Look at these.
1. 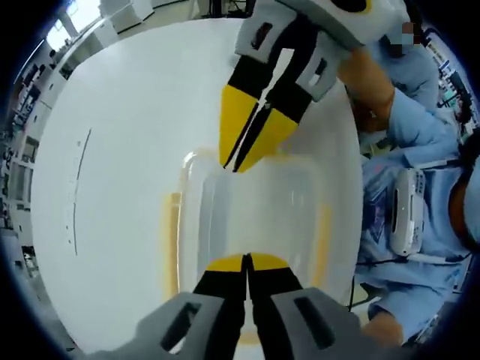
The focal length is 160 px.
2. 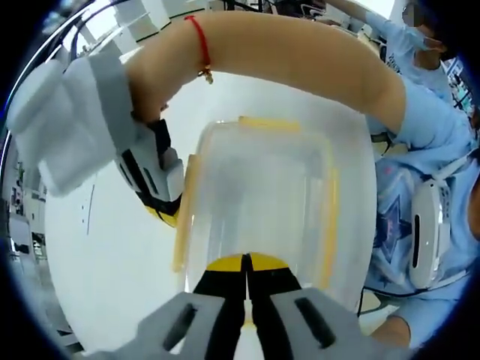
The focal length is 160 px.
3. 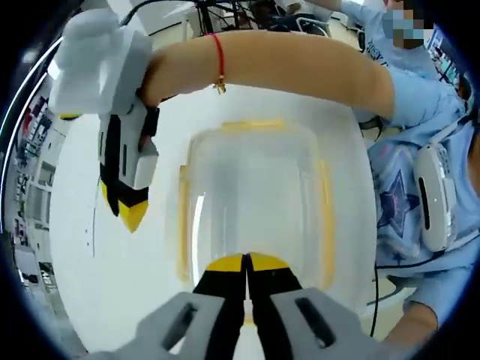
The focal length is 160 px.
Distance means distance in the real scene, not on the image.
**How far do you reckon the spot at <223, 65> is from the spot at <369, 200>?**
around 265 millimeters

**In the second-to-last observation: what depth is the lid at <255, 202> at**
around 208 millimeters

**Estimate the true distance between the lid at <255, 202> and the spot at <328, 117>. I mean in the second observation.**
around 195 millimeters

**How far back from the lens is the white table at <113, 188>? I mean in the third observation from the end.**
around 202 millimeters

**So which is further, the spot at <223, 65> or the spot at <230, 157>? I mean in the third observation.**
the spot at <230, 157>

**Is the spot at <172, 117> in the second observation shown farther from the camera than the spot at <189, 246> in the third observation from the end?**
yep

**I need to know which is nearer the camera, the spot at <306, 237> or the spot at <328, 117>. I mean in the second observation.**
the spot at <306, 237>

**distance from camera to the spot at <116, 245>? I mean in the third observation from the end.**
around 183 millimeters

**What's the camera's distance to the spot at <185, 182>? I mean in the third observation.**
around 233 millimeters

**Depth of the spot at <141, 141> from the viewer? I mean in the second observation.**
around 79 millimeters

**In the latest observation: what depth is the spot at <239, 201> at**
around 215 millimeters

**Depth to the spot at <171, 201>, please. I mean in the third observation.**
around 227 millimeters

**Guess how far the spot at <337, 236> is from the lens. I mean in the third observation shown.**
around 185 millimeters

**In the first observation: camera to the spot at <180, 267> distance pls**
around 185 millimeters

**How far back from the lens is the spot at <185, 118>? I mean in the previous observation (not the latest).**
around 253 millimeters

